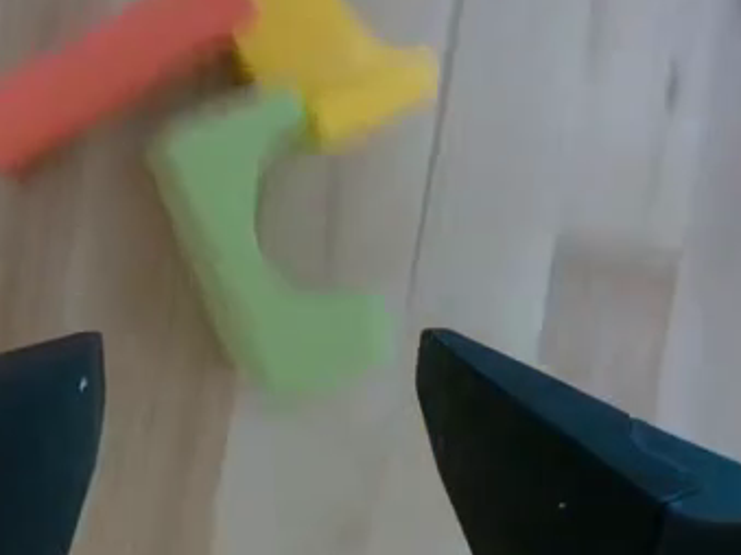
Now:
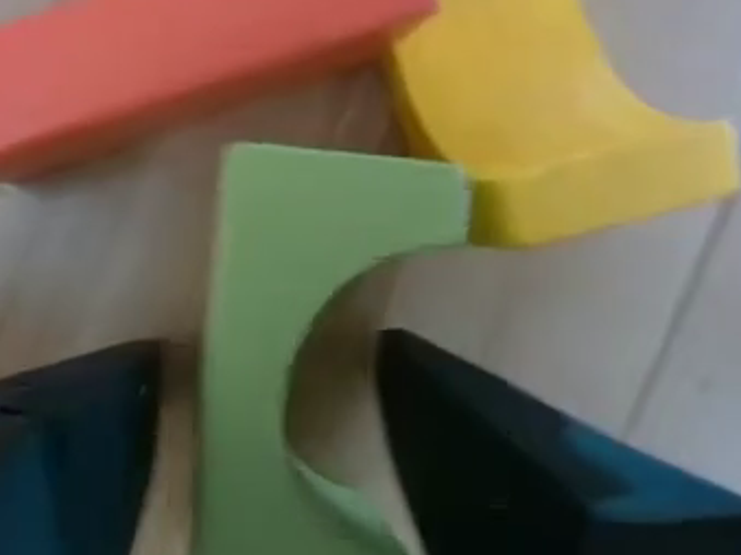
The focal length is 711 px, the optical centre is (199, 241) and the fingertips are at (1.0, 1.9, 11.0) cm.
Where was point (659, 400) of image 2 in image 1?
[428, 243]
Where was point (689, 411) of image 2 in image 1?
[447, 244]
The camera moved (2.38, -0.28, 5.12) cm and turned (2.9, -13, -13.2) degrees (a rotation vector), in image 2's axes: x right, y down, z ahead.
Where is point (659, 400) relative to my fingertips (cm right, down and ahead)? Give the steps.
In image 1: (428, 243)
Lens distortion: too large to triangulate
Depth by eye ≈ 11.2 cm
Right of the camera = (x − centre x) × depth ÷ focal length = (659 − 199) × 11.2 ÷ 711 = 7.2 cm
Down from the camera = (y − centre y) × depth ÷ focal length = (400 − 241) × 11.2 ÷ 711 = 2.5 cm
From the fingertips = (right, down, depth) − fingertips = (7.2, 2.5, 11.2) − (1.0, 1.9, 11.0) = (6.2, 0.6, 0.2) cm
If I closed now, would that point be between the fingertips? no
